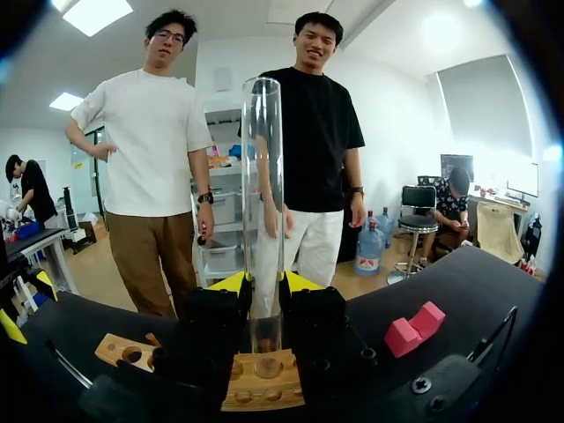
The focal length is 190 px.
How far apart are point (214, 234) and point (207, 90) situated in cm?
144.7

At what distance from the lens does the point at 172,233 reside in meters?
0.646

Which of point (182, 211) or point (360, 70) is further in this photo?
point (360, 70)

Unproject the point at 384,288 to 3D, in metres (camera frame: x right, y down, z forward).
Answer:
(0.215, 0.157, 0.279)

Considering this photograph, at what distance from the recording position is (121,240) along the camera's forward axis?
0.486m

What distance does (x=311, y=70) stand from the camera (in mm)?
575

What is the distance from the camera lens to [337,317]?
6.6cm

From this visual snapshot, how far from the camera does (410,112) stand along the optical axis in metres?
1.715

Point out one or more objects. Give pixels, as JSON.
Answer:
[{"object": "small pink block", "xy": [413, 331]}, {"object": "clear glass test tube", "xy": [263, 176]}]

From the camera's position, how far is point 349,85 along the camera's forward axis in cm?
168.9

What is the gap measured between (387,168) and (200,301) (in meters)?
2.383

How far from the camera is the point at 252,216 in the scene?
0.320 ft

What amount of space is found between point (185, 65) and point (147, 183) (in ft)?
5.516

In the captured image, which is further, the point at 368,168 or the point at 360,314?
the point at 368,168

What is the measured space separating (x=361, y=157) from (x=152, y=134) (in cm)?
200.0

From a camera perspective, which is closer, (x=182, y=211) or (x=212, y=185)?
(x=182, y=211)

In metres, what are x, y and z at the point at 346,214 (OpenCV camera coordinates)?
(0.698, 0.084, 1.617)

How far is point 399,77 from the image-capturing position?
5.240 ft
